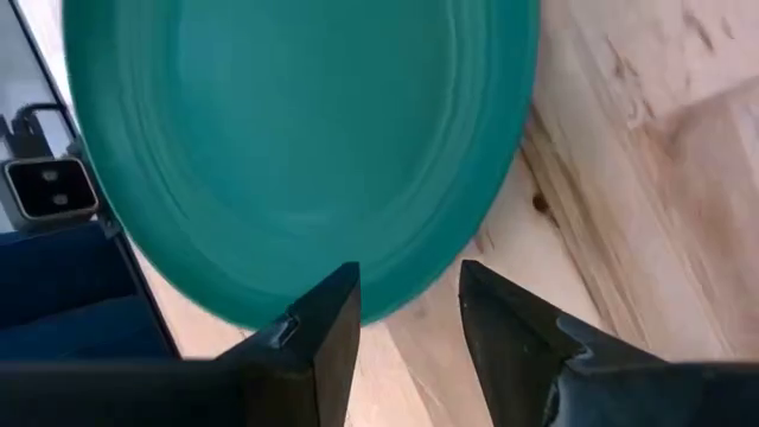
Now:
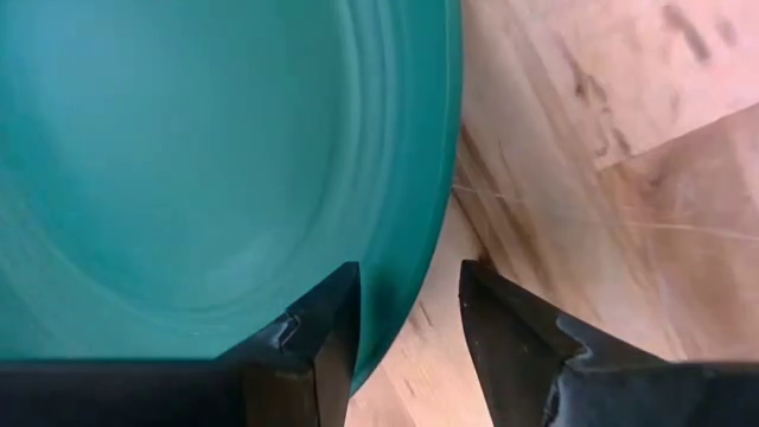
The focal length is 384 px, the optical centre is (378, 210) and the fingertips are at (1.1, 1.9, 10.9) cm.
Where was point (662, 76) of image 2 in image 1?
[679, 61]
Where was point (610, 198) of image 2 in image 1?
[638, 151]
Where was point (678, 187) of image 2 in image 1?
[689, 143]
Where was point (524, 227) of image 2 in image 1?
[572, 173]
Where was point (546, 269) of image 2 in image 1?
[588, 208]
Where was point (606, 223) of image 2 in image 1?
[635, 170]
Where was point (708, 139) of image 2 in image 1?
[713, 108]
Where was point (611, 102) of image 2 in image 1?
[641, 79]
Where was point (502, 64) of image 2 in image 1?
[561, 53]
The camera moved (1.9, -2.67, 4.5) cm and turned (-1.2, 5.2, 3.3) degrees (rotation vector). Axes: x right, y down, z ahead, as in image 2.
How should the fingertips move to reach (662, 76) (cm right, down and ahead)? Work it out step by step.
Same point in image 1: (679, 61)
Lens distortion: small
Corrected for the turn = (679, 61) rotated by (1.2, -5.2, -3.3) degrees = (620, 46)
Shift in x = 620 - 662 = -42 px
Pixels from centre = 620 - 378 = 242 px
Depth = (focal length × move right - pixels from centre × move ahead) / shift = (384 × 1.9 - 242 × 4.5) / (-42) = (729.6 - 1089) / (-42) = -359.4 / (-42) = 8.6 cm
Right of the camera = (x - centre x) × depth / focal length = (662 - 378) × 8.6 / 384 = 6.4 cm
Down from the camera = (y - centre y) × depth / focal length = (76 - 210) × 8.6 / 384 = -3.0 cm
From the fingertips = (right, down, depth) - fingertips = (6.4, -3.0, 8.6) - (1.1, 1.9, 10.9) = (5.3, -4.9, -2.3) cm
Is that point where the fingertips would close? no
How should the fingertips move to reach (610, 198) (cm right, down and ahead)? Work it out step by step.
Same point in image 1: (638, 151)
Lens distortion: small
Corrected for the turn = (638, 151) rotated by (1.2, -5.2, -3.3) degrees = (587, 133)
Shift in y = 133 - 198 = -65 px
Pixels from centre = 133 - 210 = -77 px
Depth = (focal length × move down - pixels from centre × move ahead) / shift = (384 × (-2.67) - (-77) × 4.5) / (-65) = (-1025.28 - (-346.5)) / (-65) = -678.78 / (-65) = 10.4 cm
Right of the camera = (x - centre x) × depth / focal length = (610 - 378) × 10.4 / 384 = 6.3 cm
Down from the camera = (y - centre y) × depth / focal length = (198 - 210) × 10.4 / 384 = -0.3 cm
From the fingertips = (right, down, depth) - fingertips = (6.3, -0.3, 10.4) - (1.1, 1.9, 10.9) = (5.2, -2.2, -0.5) cm
Is that point where the fingertips would close? no
